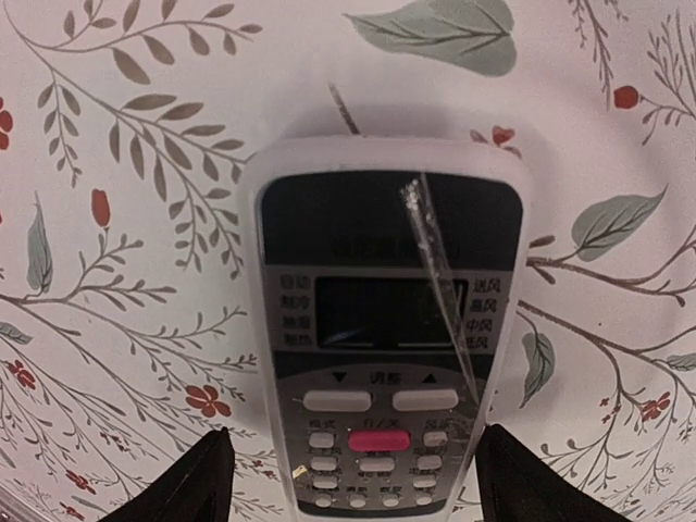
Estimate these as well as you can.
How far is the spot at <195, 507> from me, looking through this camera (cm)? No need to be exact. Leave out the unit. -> 7
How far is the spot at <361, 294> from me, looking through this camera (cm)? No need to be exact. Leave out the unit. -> 7
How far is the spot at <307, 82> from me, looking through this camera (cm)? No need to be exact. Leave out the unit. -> 7
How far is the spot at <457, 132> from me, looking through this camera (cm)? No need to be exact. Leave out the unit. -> 7
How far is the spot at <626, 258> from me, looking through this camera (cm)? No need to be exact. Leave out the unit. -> 8
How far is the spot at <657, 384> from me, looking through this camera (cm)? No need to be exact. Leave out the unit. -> 10
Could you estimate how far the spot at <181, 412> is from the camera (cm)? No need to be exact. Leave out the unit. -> 10
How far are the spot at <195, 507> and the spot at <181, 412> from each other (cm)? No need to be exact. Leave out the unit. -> 4
